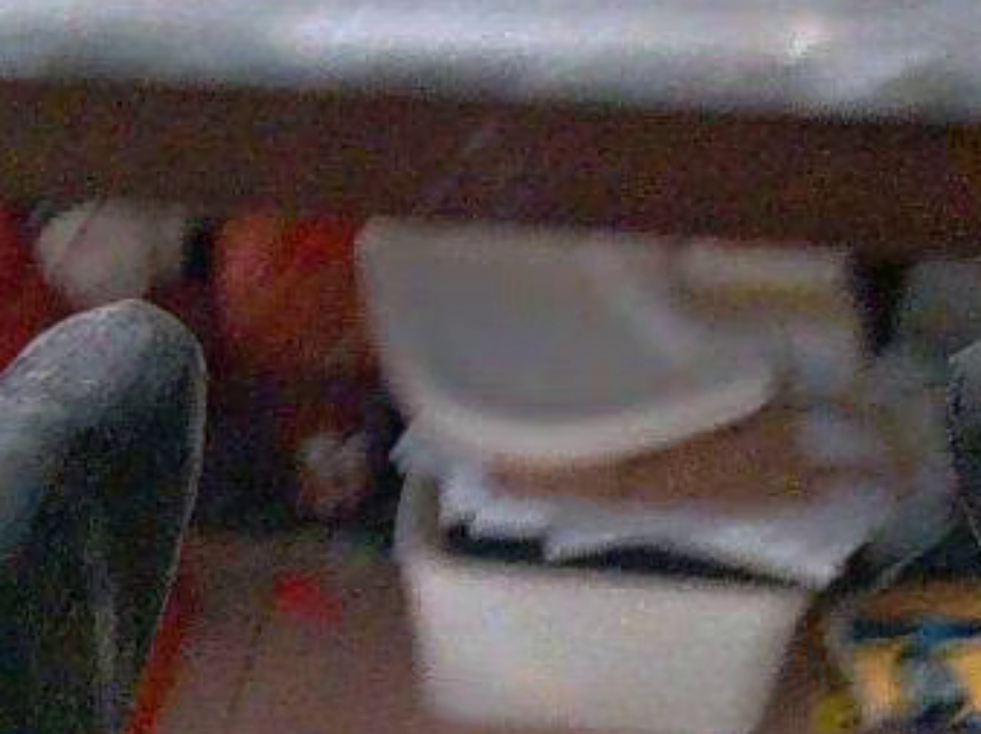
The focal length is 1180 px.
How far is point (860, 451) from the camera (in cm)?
88.2
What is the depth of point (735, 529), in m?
0.824
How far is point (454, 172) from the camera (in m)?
0.449
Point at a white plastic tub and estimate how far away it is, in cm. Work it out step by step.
Location: (634, 657)
Endpoints: (408, 590), (769, 697)
Apparent size = √((769 - 408)² + (697 - 590)²) = 377 px
Physical size ≈ 29.1 cm
Depth = focal length × physical size / apparent size = 1180 × 29.1 / 377 = 91.1 cm
